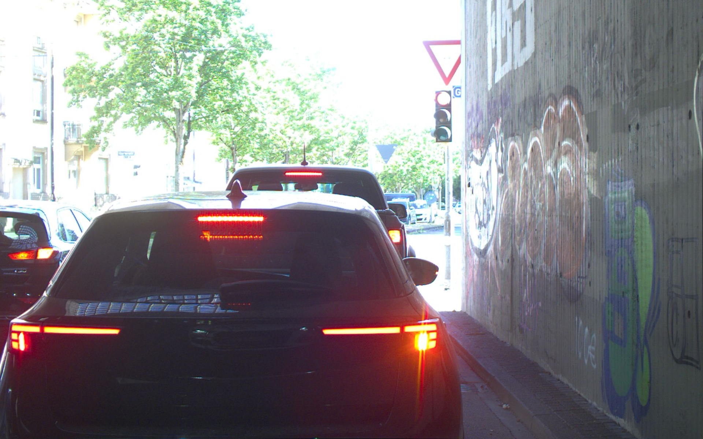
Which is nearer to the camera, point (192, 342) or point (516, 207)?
point (192, 342)

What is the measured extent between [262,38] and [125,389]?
53235 millimetres

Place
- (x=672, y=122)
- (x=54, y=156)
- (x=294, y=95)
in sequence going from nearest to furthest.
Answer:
(x=672, y=122), (x=54, y=156), (x=294, y=95)

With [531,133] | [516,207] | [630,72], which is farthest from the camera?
[516,207]

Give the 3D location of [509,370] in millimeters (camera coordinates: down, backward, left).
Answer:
(1303, -10570, -1351)

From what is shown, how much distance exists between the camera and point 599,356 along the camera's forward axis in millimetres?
8627

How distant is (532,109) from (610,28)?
3.10m

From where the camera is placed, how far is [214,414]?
425 cm

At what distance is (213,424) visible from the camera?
4284mm

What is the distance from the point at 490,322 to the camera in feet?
46.6

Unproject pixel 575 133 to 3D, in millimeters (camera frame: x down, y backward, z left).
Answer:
(-606, -9396, -1694)

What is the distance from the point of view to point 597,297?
866 cm

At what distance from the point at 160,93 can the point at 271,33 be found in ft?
19.9

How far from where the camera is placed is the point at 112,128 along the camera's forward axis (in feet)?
192

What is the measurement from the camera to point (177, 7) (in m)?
55.1

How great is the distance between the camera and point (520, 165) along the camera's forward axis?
39.5ft

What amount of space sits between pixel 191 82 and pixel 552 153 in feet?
149

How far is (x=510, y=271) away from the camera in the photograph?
1267cm

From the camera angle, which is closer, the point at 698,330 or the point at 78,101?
the point at 698,330

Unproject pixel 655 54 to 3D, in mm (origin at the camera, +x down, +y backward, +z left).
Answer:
(-894, -7027, -1719)

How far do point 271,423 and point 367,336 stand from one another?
0.44 metres

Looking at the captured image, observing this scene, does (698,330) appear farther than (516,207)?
No

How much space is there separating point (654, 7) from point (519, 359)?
4.62 metres
